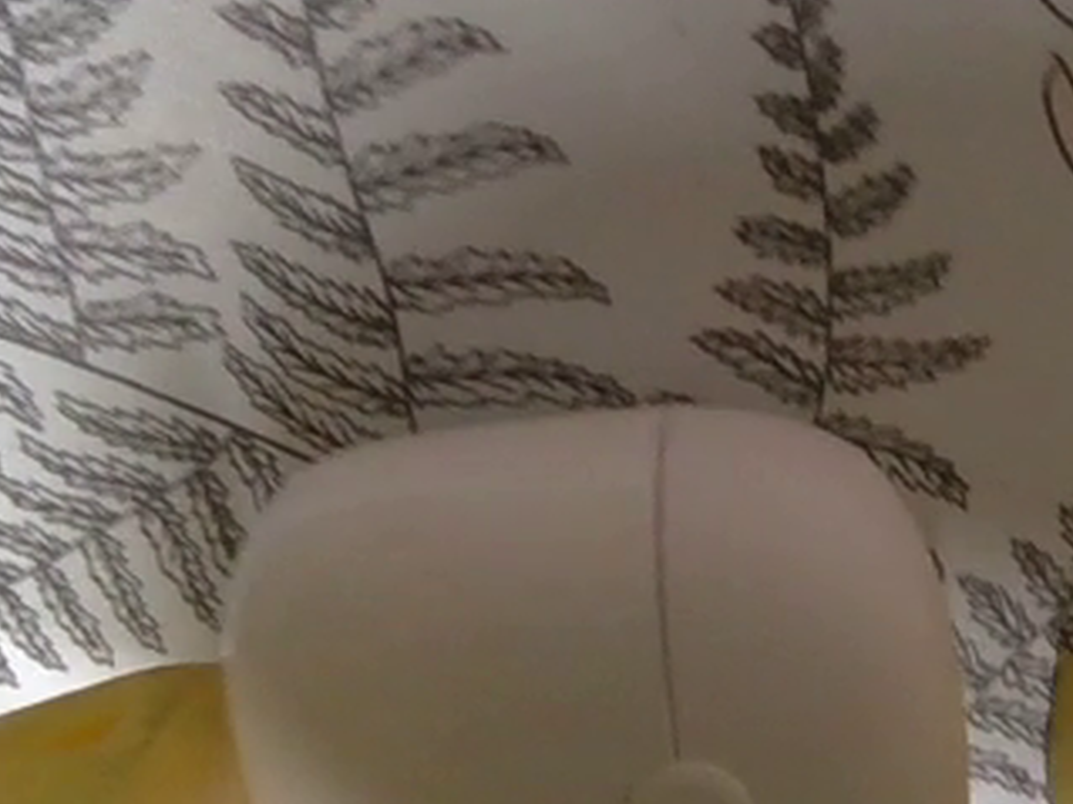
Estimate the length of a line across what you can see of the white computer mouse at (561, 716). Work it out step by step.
True size ≈ 4.4 cm
Endpoints: (233, 716), (963, 716)
Size in the image = 963 - 233 = 730 px
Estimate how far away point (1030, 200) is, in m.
0.081
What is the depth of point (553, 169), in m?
0.084
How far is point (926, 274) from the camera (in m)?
0.084
